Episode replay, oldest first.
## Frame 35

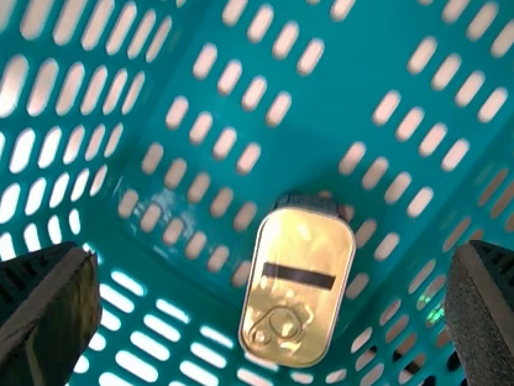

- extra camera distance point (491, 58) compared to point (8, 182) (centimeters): 4.5
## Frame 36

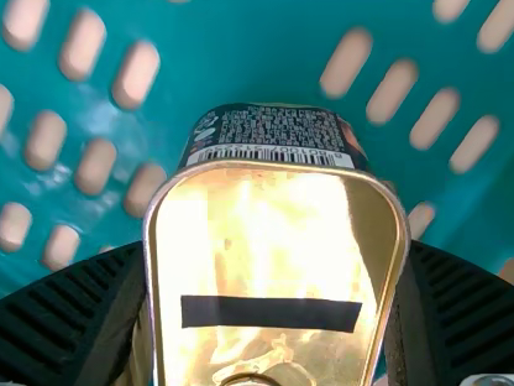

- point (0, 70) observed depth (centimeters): 16.2
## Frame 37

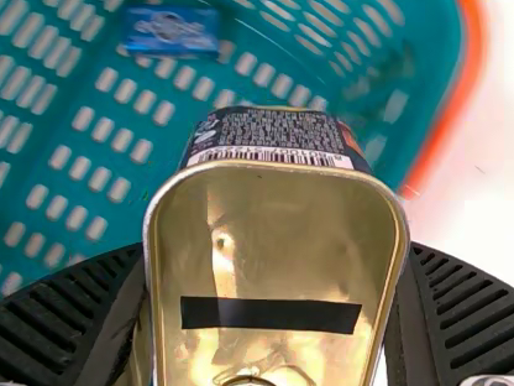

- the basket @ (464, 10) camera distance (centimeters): 23.5
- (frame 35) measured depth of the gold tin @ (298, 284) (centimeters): 28.0
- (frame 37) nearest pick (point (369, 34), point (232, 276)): point (232, 276)
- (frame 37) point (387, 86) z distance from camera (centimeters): 29.4
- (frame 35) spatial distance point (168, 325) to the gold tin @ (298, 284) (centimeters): 9.0
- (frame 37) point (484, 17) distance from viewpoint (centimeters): 23.2
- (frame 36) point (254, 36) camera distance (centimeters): 15.2
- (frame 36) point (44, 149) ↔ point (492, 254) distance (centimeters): 16.2
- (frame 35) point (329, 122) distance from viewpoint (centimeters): 30.2
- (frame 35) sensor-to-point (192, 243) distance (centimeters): 33.7
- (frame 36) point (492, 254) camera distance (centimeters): 16.8
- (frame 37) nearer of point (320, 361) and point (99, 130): point (320, 361)
